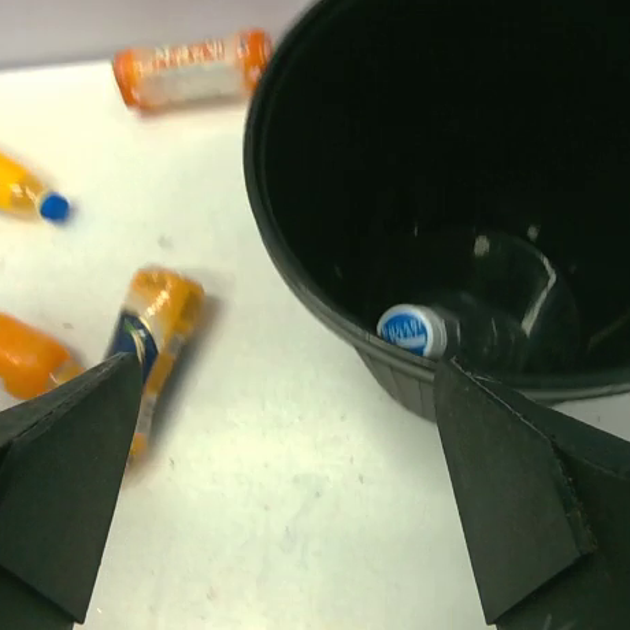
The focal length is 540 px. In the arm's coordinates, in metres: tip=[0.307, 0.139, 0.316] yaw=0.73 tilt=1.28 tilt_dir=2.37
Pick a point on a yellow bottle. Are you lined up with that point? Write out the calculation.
Yellow bottle: pixel (160, 308)
Going straight down, the gripper lands at: (378, 471)
Error right in the image ~ -0.172 m
Error up in the image ~ 0.131 m
Image right, in the arm's axes = (cos(yaw), sin(yaw)) = (cos(0.73), sin(0.73)) = (0.745, 0.667)
Image up, in the arm's axes = (-sin(yaw), cos(yaw)) = (-0.667, 0.745)
Move = error right * image right + error up * image up = -0.172 * (0.745, 0.667) + 0.131 * (-0.667, 0.745) = (-0.216, -0.017) m
Goal = tip + move = (0.307, 0.139) + (-0.216, -0.017) = (0.091, 0.122) m
Length of the move = sqrt((-0.216)**2 + (-0.017)**2) = 0.217 m
Lined up (within 0.02 m)? 0.217 >= 0.02, so no
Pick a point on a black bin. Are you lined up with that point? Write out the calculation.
Black bin: pixel (541, 115)
Going straight down, the gripper lands at: (378, 471)
Error right in the image ~ 0.131 m
Error up in the image ~ 0.208 m
Image right, in the arm's axes = (cos(yaw), sin(yaw)) = (cos(0.73), sin(0.73)) = (0.745, 0.667)
Image up, in the arm's axes = (-sin(yaw), cos(yaw)) = (-0.667, 0.745)
Move = error right * image right + error up * image up = 0.131 * (0.745, 0.667) + 0.208 * (-0.667, 0.745) = (-0.041, 0.242) m
Goal = tip + move = (0.307, 0.139) + (-0.041, 0.242) = (0.266, 0.381) m
Length of the move = sqrt((-0.041)**2 + 0.242**2) = 0.245 m
Lined up (within 0.02 m)? 0.245 >= 0.02, so no
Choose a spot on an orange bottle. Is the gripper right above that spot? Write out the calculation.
Orange bottle: pixel (13, 355)
Going straight down, the gripper lands at: (378, 471)
Error right in the image ~ -0.310 m
Error up in the image ~ 0.098 m
Image right, in the arm's axes = (cos(yaw), sin(yaw)) = (cos(0.73), sin(0.73)) = (0.745, 0.667)
Image up, in the arm's axes = (-sin(yaw), cos(yaw)) = (-0.667, 0.745)
Move = error right * image right + error up * image up = -0.310 * (0.745, 0.667) + 0.098 * (-0.667, 0.745) = (-0.296, -0.134) m
Goal = tip + move = (0.307, 0.139) + (-0.296, -0.134) = (0.011, 0.005) m
Length of the move = sqrt((-0.296)**2 + (-0.134)**2) = 0.325 m
Lined up (within 0.02 m)? 0.325 >= 0.02, so no
